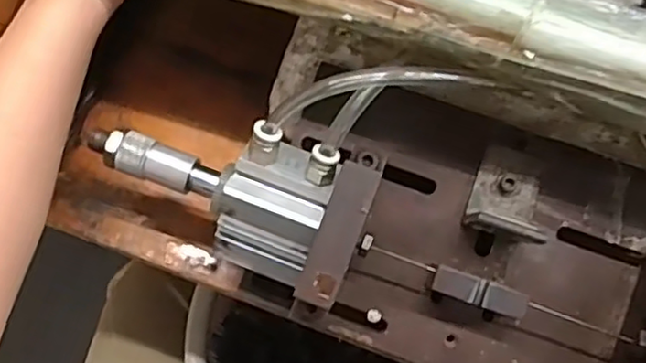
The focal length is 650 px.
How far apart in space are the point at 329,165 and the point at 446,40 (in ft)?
0.264

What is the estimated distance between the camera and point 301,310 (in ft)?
1.173

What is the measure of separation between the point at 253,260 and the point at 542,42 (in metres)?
0.176

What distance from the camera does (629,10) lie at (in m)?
0.304

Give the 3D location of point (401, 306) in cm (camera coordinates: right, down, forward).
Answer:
(4.5, 7.3, 37.9)

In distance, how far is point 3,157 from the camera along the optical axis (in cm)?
31.2

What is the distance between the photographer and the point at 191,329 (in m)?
0.563

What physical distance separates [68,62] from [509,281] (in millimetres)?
271

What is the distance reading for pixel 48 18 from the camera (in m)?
0.332

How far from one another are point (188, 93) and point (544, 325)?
10.75 inches

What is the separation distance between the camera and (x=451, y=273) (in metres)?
0.347

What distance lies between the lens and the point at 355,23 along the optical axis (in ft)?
1.028

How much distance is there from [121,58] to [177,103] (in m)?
0.050

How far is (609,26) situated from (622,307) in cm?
16.4

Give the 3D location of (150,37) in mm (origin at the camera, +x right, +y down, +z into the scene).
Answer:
(-122, -101, 457)

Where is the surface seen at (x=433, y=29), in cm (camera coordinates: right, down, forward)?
(5.1, -7.0, 30.6)

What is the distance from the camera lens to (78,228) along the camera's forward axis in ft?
1.337

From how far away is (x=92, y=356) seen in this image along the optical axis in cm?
59.8
